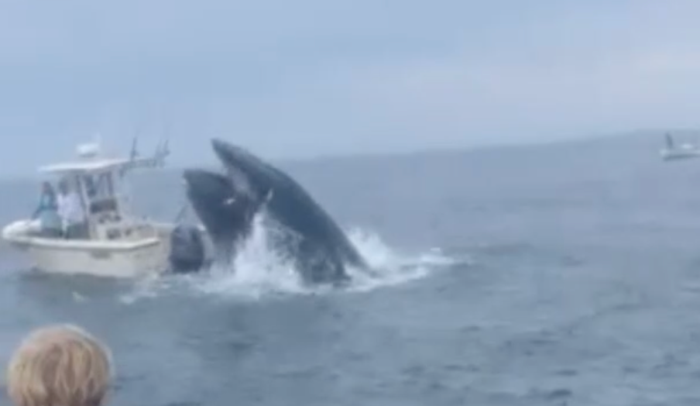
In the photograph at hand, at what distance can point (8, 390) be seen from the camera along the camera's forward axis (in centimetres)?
577

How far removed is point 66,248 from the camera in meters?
47.1

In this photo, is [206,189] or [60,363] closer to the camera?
[60,363]

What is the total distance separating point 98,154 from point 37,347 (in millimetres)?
45787

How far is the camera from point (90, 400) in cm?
525

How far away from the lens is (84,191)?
4838cm

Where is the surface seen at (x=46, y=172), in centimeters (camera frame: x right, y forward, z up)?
(-844, 4878, 85)

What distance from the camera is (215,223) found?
1764 inches

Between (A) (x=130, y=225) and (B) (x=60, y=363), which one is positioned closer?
(B) (x=60, y=363)

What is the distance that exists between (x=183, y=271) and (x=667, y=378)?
1986 cm

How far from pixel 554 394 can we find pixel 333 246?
1686 centimetres

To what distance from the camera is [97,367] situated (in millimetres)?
5191

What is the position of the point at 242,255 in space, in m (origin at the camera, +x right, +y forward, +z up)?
(-2.77, 45.22, -1.35)

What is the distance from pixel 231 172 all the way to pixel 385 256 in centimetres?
1144

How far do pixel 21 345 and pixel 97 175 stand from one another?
146ft

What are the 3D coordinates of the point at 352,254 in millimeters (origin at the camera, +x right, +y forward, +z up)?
(72, 46625, -1371)

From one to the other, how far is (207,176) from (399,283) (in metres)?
5.94

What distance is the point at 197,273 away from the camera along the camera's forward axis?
4666cm

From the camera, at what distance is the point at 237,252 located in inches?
1786

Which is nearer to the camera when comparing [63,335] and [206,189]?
[63,335]

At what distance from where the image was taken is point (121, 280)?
46531 mm
